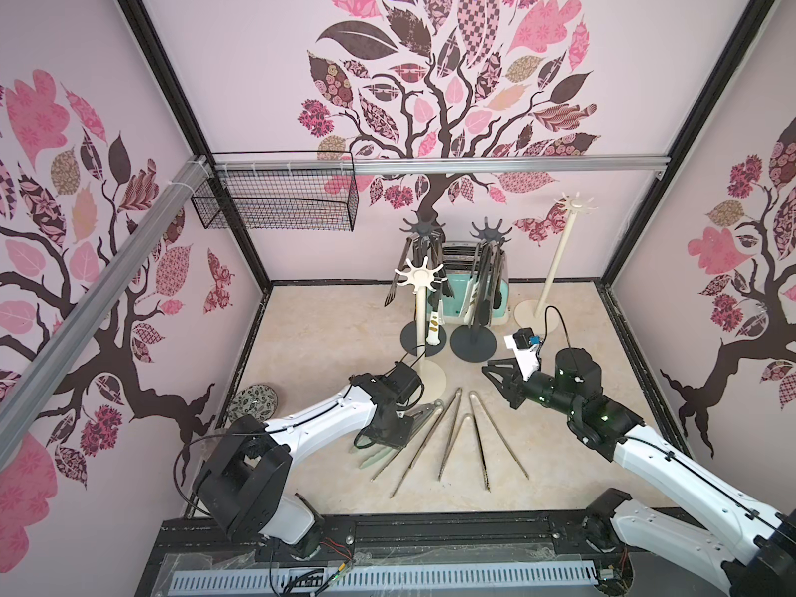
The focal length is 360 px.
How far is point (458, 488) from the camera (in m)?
0.822
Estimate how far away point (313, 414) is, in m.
0.515
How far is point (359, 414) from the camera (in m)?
0.571
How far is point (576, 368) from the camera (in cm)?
57.3
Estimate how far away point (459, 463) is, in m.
0.852
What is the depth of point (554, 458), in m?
0.866
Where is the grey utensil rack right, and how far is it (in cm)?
(477, 343), 107.1 cm
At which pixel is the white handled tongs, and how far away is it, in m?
(438, 318), 0.736 m
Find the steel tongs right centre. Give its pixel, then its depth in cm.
(472, 395), 96.6 cm
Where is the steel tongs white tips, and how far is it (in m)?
(468, 307), 0.861 m
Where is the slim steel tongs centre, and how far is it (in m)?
(451, 427), 0.895 m
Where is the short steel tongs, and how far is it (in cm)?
(468, 416), 92.5 cm
